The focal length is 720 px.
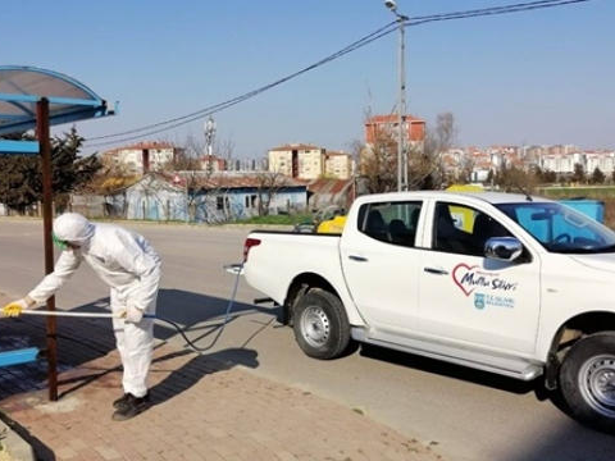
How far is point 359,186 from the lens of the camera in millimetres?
40522

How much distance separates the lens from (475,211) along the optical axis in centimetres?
641

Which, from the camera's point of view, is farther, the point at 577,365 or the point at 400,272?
the point at 400,272

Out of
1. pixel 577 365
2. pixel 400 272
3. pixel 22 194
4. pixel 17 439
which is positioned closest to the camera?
pixel 17 439

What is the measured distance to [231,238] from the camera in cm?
2514

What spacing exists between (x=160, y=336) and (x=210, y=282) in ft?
15.6

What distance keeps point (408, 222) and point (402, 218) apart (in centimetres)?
9

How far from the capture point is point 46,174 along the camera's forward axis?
5582 mm

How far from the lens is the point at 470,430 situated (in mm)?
5362

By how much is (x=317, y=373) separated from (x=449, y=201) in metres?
2.05

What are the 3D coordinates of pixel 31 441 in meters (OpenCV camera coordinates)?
(-1.91, 1.46, 4.89)

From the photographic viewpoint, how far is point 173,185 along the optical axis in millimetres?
46148

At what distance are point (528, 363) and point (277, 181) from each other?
148ft

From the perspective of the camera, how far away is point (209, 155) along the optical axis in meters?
46.2

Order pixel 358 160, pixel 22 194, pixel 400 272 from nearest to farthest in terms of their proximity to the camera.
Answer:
1. pixel 400 272
2. pixel 358 160
3. pixel 22 194

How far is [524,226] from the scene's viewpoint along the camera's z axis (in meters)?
6.14

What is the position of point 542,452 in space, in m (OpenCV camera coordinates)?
(1.60, 1.51, 4.97)

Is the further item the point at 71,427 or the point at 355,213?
the point at 355,213

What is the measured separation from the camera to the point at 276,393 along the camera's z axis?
239 inches

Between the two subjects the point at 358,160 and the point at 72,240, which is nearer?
the point at 72,240

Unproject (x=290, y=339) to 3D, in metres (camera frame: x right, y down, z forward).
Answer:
(-0.20, 1.28, 8.42)

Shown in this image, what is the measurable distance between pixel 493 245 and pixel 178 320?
5205mm

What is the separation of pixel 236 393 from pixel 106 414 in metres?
1.12
